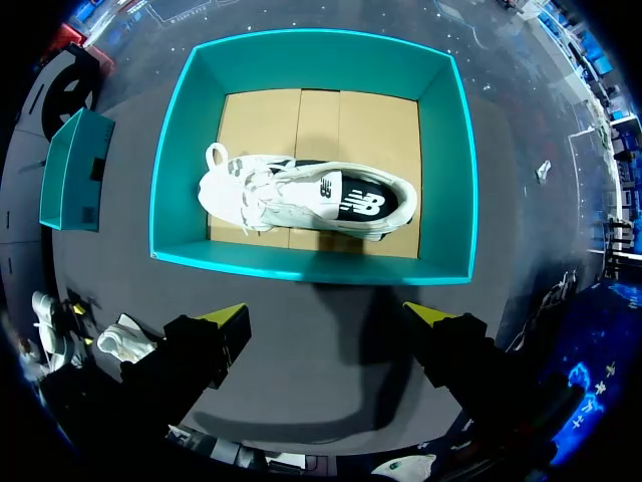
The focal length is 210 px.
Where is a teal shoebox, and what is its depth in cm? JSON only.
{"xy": [304, 57], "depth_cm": 23.1}
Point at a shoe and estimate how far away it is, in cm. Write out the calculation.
Pixel: (259, 193)
Edge pixels: (303, 227), (313, 161)
Size in the image = sqrt((313 - 303)**2 + (227 - 161)**2) = 67 px
Real size ~ 7.4 cm
Distance = focal length * real size / size in the image = 210 * 7.4 / 67 = 23.2 cm
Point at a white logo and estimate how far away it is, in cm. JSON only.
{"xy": [366, 205], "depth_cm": 27.4}
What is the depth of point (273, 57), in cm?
22.7
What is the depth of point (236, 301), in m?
0.33
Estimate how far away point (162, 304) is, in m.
0.33
